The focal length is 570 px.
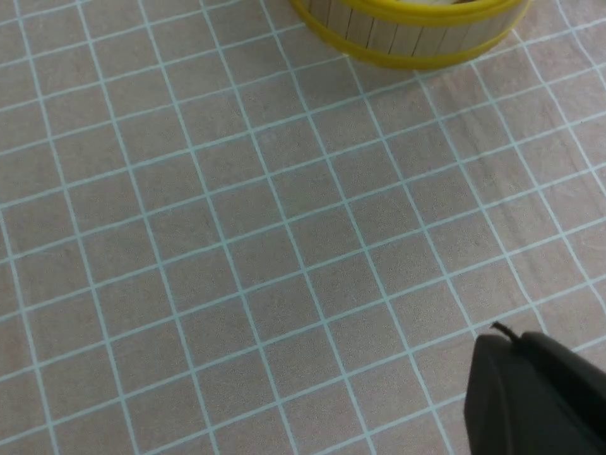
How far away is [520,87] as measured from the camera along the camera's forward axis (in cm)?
48.9

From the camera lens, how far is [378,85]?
47.6 centimetres

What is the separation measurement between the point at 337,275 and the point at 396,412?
10.2cm

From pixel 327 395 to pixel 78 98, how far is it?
299mm

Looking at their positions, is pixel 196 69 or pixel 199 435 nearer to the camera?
pixel 199 435

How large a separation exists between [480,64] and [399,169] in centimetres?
12.8

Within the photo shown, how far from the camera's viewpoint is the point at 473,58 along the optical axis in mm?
488

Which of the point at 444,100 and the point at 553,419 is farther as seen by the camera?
the point at 444,100

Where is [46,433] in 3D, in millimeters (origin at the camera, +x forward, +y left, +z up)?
(365, 166, -133)

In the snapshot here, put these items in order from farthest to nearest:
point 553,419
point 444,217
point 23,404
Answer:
point 444,217
point 23,404
point 553,419

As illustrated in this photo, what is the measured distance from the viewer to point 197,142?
17.53 inches

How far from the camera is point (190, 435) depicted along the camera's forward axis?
1.218 ft

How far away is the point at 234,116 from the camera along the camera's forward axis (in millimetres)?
456

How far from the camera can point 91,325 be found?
1.281 ft

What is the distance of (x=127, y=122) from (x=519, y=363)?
402mm

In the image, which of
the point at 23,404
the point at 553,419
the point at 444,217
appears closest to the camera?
the point at 553,419

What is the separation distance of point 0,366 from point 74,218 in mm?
112

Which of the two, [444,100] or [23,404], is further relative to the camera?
[444,100]

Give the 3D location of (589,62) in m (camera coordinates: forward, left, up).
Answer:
(0.505, -0.248, 0.143)

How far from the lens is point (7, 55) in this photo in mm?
461

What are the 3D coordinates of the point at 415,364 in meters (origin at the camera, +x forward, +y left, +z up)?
(0.398, -0.078, -0.095)

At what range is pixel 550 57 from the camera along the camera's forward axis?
0.50 meters

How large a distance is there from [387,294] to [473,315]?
0.06m
